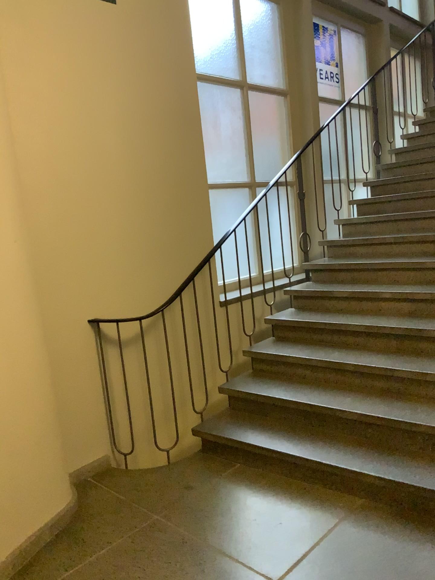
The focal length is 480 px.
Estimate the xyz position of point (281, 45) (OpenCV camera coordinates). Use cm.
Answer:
(60, -223, 452)

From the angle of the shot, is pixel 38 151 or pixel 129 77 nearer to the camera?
pixel 38 151

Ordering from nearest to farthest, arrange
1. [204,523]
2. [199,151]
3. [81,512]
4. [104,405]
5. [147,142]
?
[204,523]
[81,512]
[104,405]
[147,142]
[199,151]

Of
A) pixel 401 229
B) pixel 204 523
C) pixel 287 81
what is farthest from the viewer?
pixel 287 81

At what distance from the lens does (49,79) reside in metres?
2.66

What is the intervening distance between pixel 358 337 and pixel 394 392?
506 mm

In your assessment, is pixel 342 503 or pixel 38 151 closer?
pixel 342 503

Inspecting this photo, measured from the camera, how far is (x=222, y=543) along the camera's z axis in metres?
2.09

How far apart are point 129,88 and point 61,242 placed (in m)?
1.10

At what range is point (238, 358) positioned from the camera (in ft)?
12.2

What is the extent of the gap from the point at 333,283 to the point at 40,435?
2.50 metres

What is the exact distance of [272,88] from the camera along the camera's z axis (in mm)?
4488

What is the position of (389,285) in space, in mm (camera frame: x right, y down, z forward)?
(1283, 14, 3576)

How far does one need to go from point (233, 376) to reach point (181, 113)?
192 cm

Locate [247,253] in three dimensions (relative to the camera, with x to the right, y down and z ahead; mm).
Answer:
(253, -249, 4016)

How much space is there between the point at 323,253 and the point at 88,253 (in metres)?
2.21

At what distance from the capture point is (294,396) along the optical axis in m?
2.93

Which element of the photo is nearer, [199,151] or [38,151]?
[38,151]

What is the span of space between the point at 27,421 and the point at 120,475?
79 centimetres

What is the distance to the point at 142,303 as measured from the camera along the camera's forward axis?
10.3 ft

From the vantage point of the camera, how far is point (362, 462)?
2383mm

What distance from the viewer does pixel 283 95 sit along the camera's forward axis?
15.2ft

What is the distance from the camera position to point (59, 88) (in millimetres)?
2699
